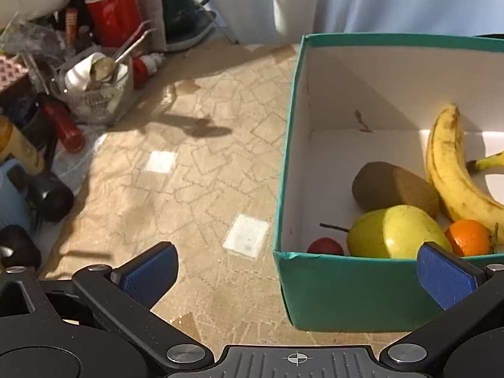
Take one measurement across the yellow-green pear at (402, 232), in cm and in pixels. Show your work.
Actual size ≈ 6.3 cm
Endpoints: (347, 246), (438, 224)
Apparent size = √((438 − 347)² + (246 − 224)²) = 94 px
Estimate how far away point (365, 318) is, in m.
0.21
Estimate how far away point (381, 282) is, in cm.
17.3
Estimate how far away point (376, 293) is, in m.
0.18
